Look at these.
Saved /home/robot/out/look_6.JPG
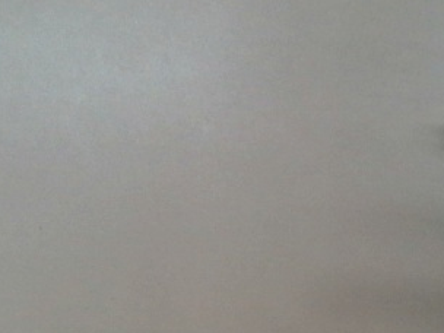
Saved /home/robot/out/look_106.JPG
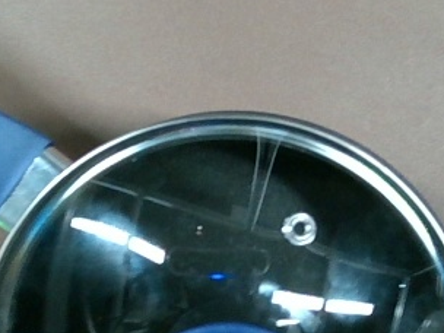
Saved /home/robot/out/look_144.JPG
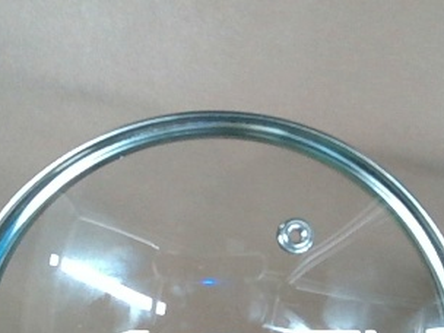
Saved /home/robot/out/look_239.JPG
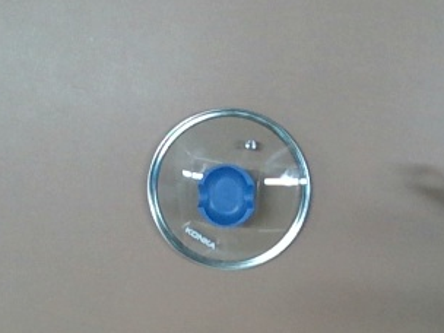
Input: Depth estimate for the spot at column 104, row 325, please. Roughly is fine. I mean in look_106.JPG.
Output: It's 19 centimeters away.
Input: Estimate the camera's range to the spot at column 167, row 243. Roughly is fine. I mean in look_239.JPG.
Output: About 61 centimeters.
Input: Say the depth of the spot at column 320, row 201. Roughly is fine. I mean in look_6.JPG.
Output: The camera is 63 centimeters from the spot at column 320, row 201.
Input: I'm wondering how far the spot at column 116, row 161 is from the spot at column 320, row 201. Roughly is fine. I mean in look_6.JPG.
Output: Roughly 23 centimeters in a straight line.
